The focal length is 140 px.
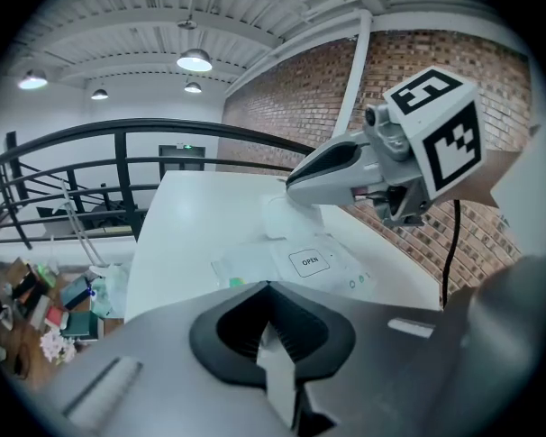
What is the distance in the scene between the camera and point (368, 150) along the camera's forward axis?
0.106 m

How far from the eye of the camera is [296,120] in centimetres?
149.9

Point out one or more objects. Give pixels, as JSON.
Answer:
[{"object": "black railing", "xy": [115, 138]}]

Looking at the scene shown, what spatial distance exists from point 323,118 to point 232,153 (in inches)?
125.06

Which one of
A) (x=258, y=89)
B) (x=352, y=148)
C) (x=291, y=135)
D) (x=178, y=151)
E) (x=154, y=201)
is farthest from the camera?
(x=178, y=151)

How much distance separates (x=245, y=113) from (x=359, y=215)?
11.017ft

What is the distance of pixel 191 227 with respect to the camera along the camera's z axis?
0.212 metres

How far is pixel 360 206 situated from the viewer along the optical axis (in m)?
1.030

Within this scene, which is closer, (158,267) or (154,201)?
(158,267)

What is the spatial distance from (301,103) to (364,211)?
1.491m

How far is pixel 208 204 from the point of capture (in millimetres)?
291

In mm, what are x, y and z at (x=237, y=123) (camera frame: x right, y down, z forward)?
(-981, -2639, 3270)

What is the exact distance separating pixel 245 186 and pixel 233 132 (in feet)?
1.793

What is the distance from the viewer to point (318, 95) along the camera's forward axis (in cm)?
116.5

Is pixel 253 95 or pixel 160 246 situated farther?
pixel 253 95

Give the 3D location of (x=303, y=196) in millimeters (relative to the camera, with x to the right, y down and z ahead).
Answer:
(35, -25, 154)

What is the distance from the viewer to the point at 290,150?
3.480 ft

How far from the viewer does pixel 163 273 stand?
13.0 cm
